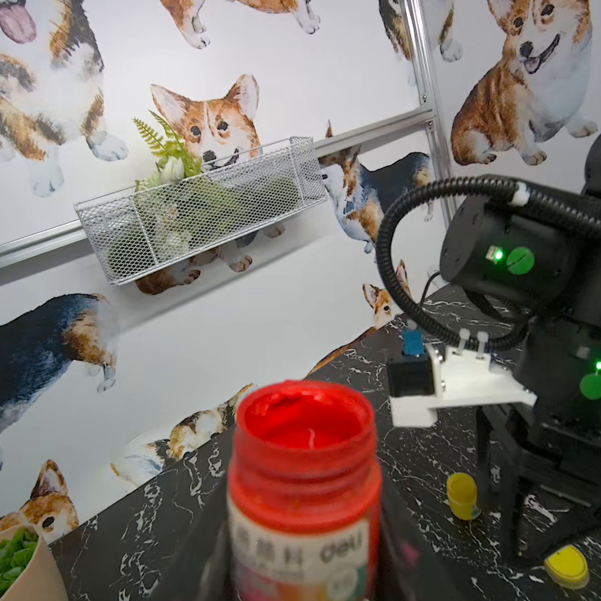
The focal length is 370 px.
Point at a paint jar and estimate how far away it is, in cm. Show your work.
Position in the image: (327, 574)
Opposite edges: (228, 497), (380, 497)
Size in pixels = 380 - 228 = 152 px
Real size: about 2.9 cm
Depth = focal length * real size / size in pixels = 370 * 2.9 / 152 = 7.1 cm
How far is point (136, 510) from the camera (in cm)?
57.7
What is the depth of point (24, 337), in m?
0.577
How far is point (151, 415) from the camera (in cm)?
68.0
